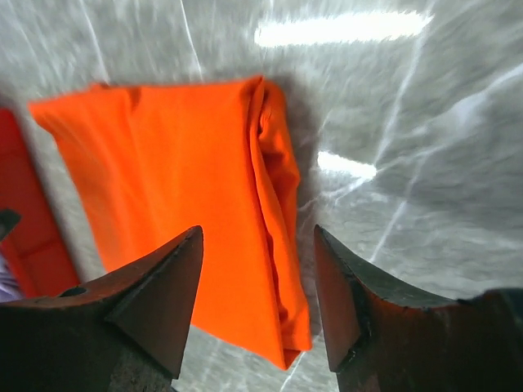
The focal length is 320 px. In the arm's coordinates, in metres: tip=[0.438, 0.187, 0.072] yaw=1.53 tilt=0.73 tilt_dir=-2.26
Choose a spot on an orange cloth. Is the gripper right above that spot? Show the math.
Orange cloth: at (164, 161)
Going straight down, the gripper lands at: (315, 191)
Gap right in the picture ≈ -0.092 m
Gap up in the picture ≈ 0.010 m
Picture right, in the arm's axes = (cos(yaw), sin(yaw)) = (cos(1.53), sin(1.53)) = (0.041, 0.999)
Picture up, in the arm's axes = (-sin(yaw), cos(yaw)) = (-0.999, 0.041)
Move = gap right · picture right + gap up · picture up = -0.092 · (0.041, 0.999) + 0.010 · (-0.999, 0.041) = (-0.014, -0.091) m
New position = tip + move = (0.438, 0.187) + (-0.014, -0.091) = (0.424, 0.096) m
Distance to move = √((-0.014)² + (-0.091)²) = 0.092 m
Lined up (within 0.02 m)? 0.092 ≥ 0.02, so no
